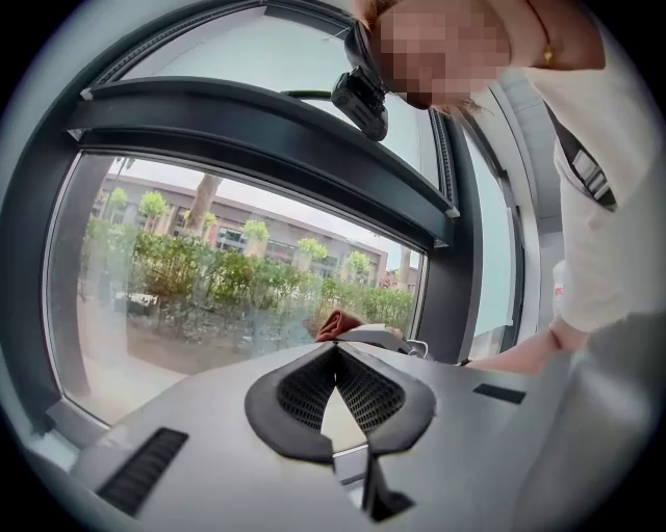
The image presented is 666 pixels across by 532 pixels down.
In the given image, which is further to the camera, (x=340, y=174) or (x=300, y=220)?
(x=300, y=220)

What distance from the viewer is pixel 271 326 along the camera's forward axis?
0.814ft

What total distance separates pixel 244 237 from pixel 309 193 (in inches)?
4.94

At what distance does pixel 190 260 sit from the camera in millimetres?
198

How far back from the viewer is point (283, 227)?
0.836 feet

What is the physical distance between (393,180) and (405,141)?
0.240 meters

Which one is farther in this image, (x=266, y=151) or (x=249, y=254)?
(x=249, y=254)

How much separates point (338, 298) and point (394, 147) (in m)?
0.383

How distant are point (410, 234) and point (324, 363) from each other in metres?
0.308

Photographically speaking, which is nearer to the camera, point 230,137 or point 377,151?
point 230,137

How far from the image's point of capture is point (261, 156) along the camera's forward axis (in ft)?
0.606

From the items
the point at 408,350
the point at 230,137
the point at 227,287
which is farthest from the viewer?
the point at 227,287

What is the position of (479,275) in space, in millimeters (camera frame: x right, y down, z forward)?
(318, 25, 271)

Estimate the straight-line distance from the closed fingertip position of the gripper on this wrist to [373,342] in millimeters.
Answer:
123

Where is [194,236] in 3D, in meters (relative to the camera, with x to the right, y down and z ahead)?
(-0.220, -0.044, 0.199)

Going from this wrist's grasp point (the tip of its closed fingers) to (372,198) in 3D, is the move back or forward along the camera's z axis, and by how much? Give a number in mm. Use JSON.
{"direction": "forward", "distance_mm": 106}

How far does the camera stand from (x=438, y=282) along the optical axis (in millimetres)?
333

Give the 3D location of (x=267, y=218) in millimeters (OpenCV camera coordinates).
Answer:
(-109, -76, 244)

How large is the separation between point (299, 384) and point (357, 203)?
0.250 m

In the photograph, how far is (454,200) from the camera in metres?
0.291

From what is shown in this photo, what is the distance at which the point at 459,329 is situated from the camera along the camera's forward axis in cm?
26.7

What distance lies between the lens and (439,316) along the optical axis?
31.3 cm

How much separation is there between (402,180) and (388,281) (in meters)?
0.211

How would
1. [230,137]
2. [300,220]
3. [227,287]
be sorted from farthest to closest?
[300,220] → [227,287] → [230,137]

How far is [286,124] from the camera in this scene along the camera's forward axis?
6.12 inches

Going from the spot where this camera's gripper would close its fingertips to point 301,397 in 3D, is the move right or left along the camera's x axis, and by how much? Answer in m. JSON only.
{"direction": "left", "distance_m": 0.025}

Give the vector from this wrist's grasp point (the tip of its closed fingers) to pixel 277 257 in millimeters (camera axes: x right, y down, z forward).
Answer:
(-102, -66, 143)
